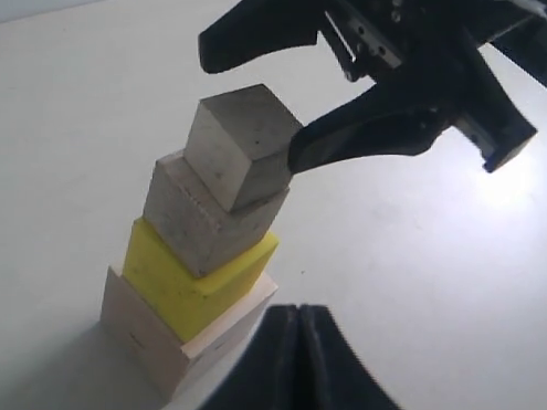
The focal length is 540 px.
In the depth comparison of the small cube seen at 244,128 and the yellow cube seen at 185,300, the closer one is the small cube.
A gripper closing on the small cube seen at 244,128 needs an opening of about 5.4 cm.
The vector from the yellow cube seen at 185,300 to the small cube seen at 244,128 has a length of 11.2 cm.
